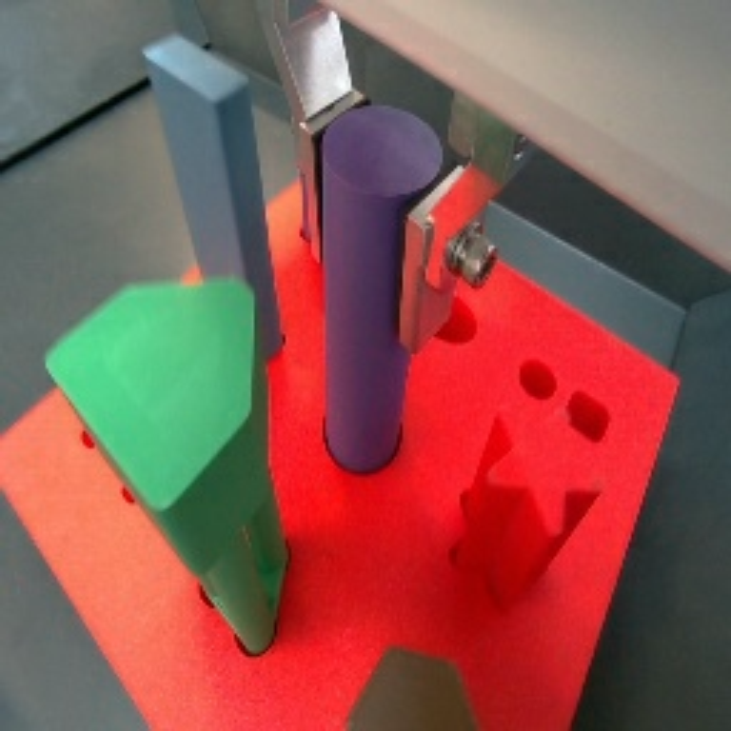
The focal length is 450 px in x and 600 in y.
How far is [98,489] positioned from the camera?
18.3cm

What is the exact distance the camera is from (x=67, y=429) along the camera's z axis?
7.75 inches

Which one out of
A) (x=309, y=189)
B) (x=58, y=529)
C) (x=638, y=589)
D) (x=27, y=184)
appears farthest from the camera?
(x=27, y=184)

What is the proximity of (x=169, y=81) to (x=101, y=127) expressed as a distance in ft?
1.087

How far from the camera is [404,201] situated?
0.117 meters

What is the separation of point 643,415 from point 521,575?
107mm

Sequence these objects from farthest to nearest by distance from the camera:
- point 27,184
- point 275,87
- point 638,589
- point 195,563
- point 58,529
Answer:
point 275,87 > point 27,184 > point 638,589 > point 58,529 > point 195,563

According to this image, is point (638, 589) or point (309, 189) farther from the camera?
point (638, 589)

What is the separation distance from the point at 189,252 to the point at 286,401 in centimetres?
17.2

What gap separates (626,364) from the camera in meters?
0.219

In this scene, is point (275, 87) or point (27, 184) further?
point (275, 87)

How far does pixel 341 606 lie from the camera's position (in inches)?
6.41

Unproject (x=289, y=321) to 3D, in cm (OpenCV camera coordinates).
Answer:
(-3.5, -1.7, 23.1)

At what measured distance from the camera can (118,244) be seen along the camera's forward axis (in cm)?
33.5

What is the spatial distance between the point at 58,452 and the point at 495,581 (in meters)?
0.184

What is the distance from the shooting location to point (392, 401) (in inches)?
6.88

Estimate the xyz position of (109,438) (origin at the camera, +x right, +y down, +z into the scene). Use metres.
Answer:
(-0.044, 0.010, 0.079)

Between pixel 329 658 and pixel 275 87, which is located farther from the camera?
pixel 275 87

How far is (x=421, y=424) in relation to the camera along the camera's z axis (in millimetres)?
202

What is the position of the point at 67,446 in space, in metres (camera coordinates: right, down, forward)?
(-0.127, 0.027, 0.193)

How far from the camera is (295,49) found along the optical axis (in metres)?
0.129

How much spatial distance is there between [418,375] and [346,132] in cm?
10.7

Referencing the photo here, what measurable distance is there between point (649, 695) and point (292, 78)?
20.9 cm
